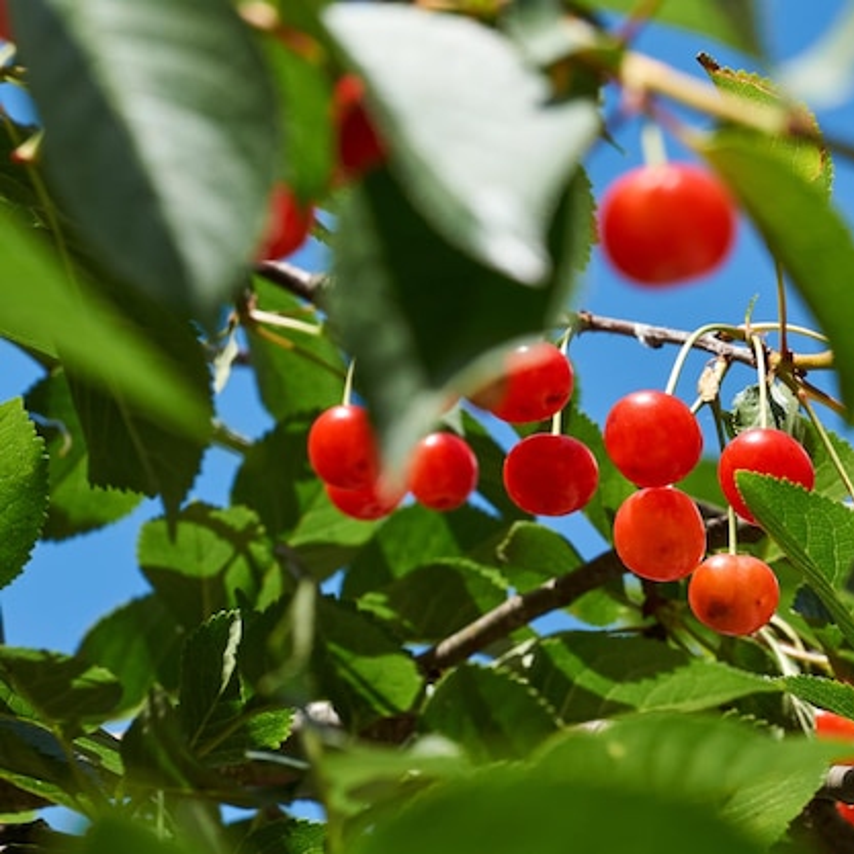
Distance of the red cherry near <666, 224> from the lens, in centimeters? A rough figure will do. Just the number. -> 34
What's the z-distance of the blurred leaf near <805, 250> from the camera, in centimeters? A rough figure will do. Just the number. -> 32
The point at <330, 148> is how far from the camera, in centimeters? A rough figure will do. Just the number. -> 32
Range to the point at <379, 295>, in centimeters? A rough figure will do. Just the number. -> 30
Depth of the point at <515, 123> from the viewer, in centimeters? A rough figure will do. Just the number. -> 29
I want to know how far the point at <506, 146> is from the blurred leaf near <805, 250>. In centimeters, please. A rough figure will do. Just the number. -> 5
Estimate depth: the point at <506, 146>. In centimeters, please. A rough figure will do. Just the number. -> 28
